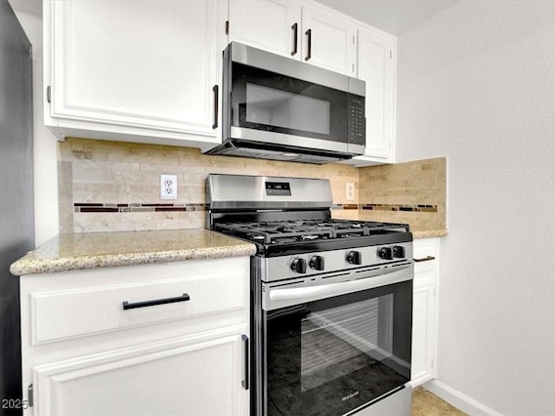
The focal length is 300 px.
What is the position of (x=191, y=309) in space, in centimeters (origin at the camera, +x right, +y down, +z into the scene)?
(-29, 34, 101)

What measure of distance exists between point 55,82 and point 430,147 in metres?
1.87

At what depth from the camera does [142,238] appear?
1261 mm

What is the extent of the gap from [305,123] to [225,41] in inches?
21.1

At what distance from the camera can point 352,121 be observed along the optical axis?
1.69m

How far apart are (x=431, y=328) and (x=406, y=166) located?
99 cm

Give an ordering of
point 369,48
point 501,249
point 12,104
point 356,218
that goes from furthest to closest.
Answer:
point 356,218 > point 369,48 > point 501,249 > point 12,104

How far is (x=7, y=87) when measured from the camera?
1.10 m

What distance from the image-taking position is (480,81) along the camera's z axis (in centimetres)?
155

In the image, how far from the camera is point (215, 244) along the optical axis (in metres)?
1.10

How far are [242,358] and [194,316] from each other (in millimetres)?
252

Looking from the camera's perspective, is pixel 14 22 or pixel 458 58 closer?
pixel 14 22

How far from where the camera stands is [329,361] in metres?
1.24

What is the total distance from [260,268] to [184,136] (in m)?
0.71

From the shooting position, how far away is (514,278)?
1.41 meters

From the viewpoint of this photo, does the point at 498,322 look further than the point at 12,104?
Yes

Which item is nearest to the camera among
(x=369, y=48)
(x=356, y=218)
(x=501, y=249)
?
(x=501, y=249)

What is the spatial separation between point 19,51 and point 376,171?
6.58ft

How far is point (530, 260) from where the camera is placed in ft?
4.44

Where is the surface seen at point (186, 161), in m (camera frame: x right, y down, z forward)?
(-0.49, -0.25, 1.64)

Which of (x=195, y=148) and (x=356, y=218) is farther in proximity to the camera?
(x=356, y=218)

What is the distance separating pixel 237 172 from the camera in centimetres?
179

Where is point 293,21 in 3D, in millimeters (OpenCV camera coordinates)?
(86, -985, 1602)
